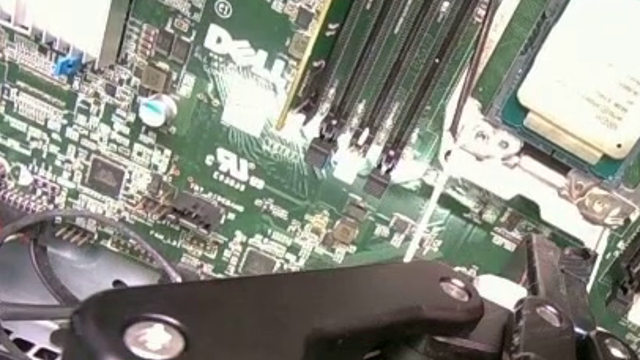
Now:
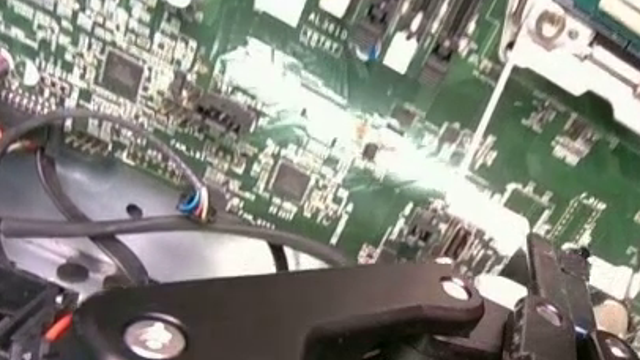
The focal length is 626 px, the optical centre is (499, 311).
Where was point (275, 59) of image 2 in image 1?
[240, 164]
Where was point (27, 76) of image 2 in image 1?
[22, 178]
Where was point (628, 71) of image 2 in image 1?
[553, 177]
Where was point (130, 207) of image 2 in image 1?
[115, 282]
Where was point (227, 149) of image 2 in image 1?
[201, 238]
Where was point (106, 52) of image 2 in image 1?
[91, 159]
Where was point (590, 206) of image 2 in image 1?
hidden
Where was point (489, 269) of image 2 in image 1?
hidden
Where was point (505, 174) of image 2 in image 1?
[450, 258]
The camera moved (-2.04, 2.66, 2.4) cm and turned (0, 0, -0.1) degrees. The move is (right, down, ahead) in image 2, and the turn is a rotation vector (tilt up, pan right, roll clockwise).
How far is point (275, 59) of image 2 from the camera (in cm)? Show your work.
Match in image 1: (240, 164)
Lens distortion: small
Without the rotation = (240, 164) rotated by (0, 0, 0.1) degrees = (240, 164)
Shift in y = 164 - 59 = 105 px
Pixels from centre = 164 - 311 = -147 px
Depth = (focal length * move down - pixels from centre * move ahead) / shift = (626 * 2.66 - (-147) * 2.4) / 105 = (1665.16 - (-352.8)) / 105 = 2017.96 / 105 = 19.2 cm
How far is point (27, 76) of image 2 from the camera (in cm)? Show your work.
Match in image 1: (22, 178)
Lens distortion: too large to triangulate
Depth by eye ≈ 19.2 cm
